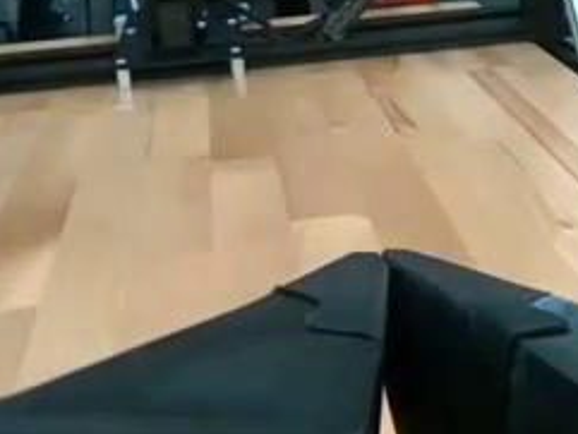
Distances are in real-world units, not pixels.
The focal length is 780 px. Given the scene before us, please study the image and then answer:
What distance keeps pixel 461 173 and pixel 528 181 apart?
1.99 inches

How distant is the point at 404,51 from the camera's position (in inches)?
34.03

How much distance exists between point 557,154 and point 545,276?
185 mm

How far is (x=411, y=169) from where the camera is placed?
60.8 cm

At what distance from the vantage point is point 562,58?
32.71 inches

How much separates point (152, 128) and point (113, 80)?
162mm

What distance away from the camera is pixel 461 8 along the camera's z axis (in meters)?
0.91

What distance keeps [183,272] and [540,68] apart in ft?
1.63

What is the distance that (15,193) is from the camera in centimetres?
61.4

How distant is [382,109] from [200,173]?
0.20 m

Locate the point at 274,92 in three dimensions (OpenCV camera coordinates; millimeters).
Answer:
(-14, -129, 792)

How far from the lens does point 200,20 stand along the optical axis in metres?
0.82

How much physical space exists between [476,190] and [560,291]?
136 mm

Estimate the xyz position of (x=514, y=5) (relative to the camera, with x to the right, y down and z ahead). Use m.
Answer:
(0.260, -0.243, 0.870)

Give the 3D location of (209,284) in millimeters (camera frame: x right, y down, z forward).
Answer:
(-47, 40, 477)

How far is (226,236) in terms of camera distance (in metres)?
0.53

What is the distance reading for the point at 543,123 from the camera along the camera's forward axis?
0.67m

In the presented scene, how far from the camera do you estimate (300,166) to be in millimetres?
622
